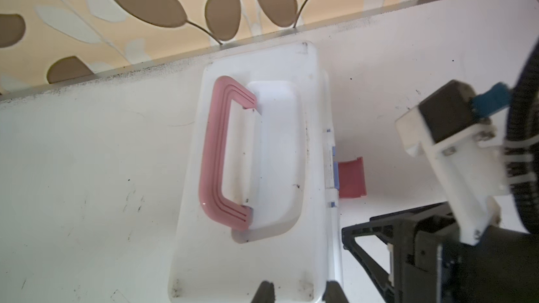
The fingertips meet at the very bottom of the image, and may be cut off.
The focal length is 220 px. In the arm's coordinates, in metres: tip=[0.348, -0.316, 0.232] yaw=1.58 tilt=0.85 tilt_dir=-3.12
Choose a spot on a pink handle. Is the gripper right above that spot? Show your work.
Pink handle: at (216, 152)
Going straight down, the gripper lands at: (300, 286)
Offset right in the image ≈ -0.062 m
Offset up in the image ≈ 0.087 m
Image right, in the arm's axes = (cos(yaw), sin(yaw)) = (cos(1.58), sin(1.58)) = (-0.009, 1.000)
Image up, in the arm's axes = (-sin(yaw), cos(yaw)) = (-1.000, -0.009)
Move = offset right · image right + offset up · image up = -0.062 · (-0.009, 1.000) + 0.087 · (-1.000, -0.009) = (-0.086, -0.063) m
New position = tip + move = (0.348, -0.316) + (-0.086, -0.063) = (0.262, -0.379) m
Distance to move = √((-0.086)² + (-0.063)²) = 0.107 m
Lined up (within 0.02 m)? 0.107 ≥ 0.02, so no
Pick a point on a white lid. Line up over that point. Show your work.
White lid: at (192, 246)
Going straight down, the gripper lands at: (300, 286)
Offset right in the image ≈ -0.084 m
Offset up in the image ≈ 0.026 m
Image right, in the arm's axes = (cos(yaw), sin(yaw)) = (cos(1.58), sin(1.58)) = (-0.009, 1.000)
Image up, in the arm's axes = (-sin(yaw), cos(yaw)) = (-1.000, -0.009)
Move = offset right · image right + offset up · image up = -0.084 · (-0.009, 1.000) + 0.026 · (-1.000, -0.009) = (-0.025, -0.084) m
New position = tip + move = (0.348, -0.316) + (-0.025, -0.084) = (0.323, -0.400) m
Distance to move = √((-0.025)² + (-0.084)²) = 0.088 m
Already lined up (within 0.02 m)? 0.088 ≥ 0.02, so no
